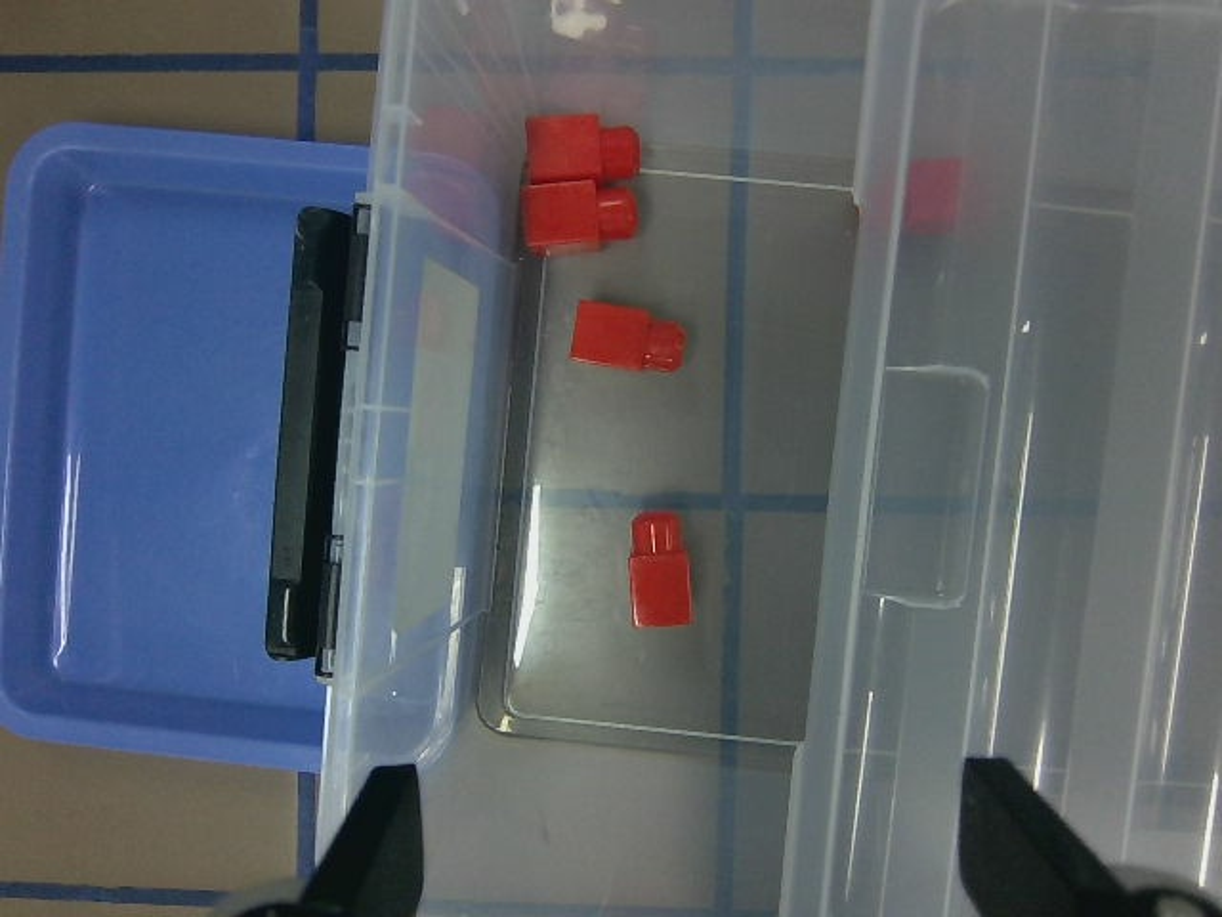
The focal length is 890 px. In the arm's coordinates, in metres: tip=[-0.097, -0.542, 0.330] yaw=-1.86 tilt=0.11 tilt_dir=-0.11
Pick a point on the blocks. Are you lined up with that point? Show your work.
Blocks: pixel (659, 566)
Going straight down, the gripper lands at: (657, 572)
Gap right in the picture ≈ 0.001 m
Gap up in the picture ≈ 0.003 m
Picture right, in the arm's axes = (cos(yaw), sin(yaw)) = (cos(-1.86), sin(-1.86)) = (-0.285, -0.958)
Picture up, in the arm's axes = (-sin(yaw), cos(yaw)) = (0.958, -0.285)
Move = gap right × picture right + gap up × picture up = 0.001 × (-0.285, -0.958) + 0.003 × (0.958, -0.285) = (0.003, -0.002) m
Target = tip + move = (-0.097, -0.542) + (0.003, -0.002) = (-0.094, -0.544) m
Length of the move = √(0.003² + (-0.002)²) = 0.004 m
Lined up (within 0.02 m)? 0.004 < 0.02, so yes
